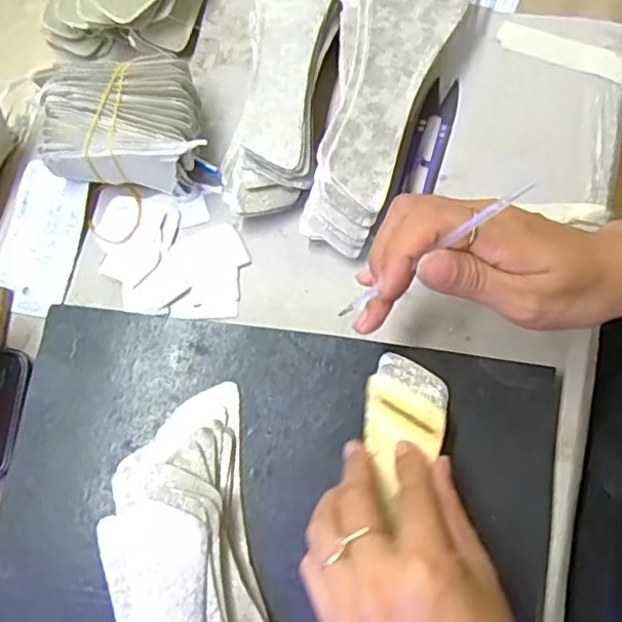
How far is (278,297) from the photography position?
0.41 m

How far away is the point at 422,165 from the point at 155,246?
182mm

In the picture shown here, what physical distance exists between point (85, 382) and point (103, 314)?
4.3 centimetres

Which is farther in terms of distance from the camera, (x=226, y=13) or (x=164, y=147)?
(x=226, y=13)

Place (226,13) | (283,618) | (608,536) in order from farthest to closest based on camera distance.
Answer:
(226,13) → (608,536) → (283,618)

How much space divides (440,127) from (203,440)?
0.25m

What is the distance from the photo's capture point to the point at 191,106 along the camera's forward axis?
398 mm

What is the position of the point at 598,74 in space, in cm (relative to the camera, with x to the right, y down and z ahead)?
(18.7, -15.4, 42.0)

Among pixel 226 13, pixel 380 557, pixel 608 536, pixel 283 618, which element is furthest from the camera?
pixel 226 13

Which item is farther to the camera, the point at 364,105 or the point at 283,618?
the point at 364,105

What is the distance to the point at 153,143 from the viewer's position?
0.38 m

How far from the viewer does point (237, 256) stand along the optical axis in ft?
1.37

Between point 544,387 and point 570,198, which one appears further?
point 570,198

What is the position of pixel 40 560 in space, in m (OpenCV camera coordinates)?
(-0.153, 0.142, 0.366)

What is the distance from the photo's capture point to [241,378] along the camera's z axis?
0.38m

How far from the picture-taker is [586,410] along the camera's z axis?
38.1cm

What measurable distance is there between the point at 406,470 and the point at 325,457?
0.06 metres

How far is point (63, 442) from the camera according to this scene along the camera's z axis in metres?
0.38

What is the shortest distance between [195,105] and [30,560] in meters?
0.29

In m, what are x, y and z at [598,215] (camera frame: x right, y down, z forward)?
(0.180, -0.060, 0.403)

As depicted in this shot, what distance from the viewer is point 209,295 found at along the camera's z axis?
413 millimetres

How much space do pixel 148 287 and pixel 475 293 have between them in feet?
0.71

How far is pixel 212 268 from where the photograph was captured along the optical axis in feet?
1.37
